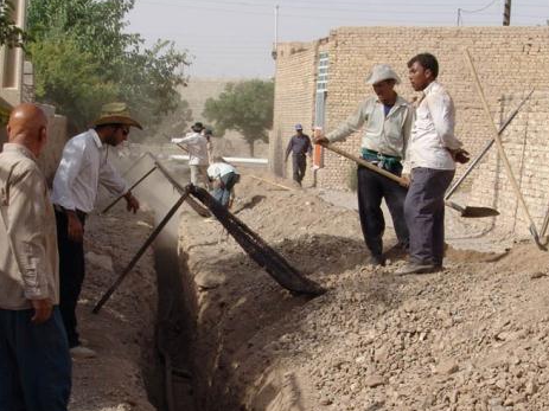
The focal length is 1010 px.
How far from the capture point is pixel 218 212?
7.78 meters

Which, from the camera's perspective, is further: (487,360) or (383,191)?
(383,191)

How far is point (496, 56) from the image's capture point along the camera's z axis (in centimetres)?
2046

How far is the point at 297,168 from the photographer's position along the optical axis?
22454 millimetres

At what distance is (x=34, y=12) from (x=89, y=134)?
21.4 meters

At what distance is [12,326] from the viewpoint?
4.32 m

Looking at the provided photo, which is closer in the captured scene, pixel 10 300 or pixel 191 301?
pixel 10 300

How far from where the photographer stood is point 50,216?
430 cm

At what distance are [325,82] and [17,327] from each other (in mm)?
19654

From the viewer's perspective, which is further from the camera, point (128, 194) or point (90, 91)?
point (90, 91)

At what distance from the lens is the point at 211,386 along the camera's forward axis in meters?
7.96

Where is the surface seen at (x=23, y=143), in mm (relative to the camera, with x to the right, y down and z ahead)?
(-1074, -263, 4300)

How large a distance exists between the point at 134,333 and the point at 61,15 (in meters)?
19.4

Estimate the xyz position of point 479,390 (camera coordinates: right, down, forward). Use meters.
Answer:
(1.10, 0.99, 5.39)

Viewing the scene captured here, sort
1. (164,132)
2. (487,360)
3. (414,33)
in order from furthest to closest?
(164,132)
(414,33)
(487,360)

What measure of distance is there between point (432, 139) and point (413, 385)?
2.32 metres

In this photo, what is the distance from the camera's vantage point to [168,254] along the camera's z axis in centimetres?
1510

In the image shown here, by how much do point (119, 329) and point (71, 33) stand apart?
19073 mm

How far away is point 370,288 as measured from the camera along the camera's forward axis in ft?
24.3

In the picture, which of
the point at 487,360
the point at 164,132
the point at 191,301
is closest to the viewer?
the point at 487,360

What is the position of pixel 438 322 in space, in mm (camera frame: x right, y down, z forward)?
(1059, 760, 6532)

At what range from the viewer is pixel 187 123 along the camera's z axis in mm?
62345

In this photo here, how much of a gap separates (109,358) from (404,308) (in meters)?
2.04
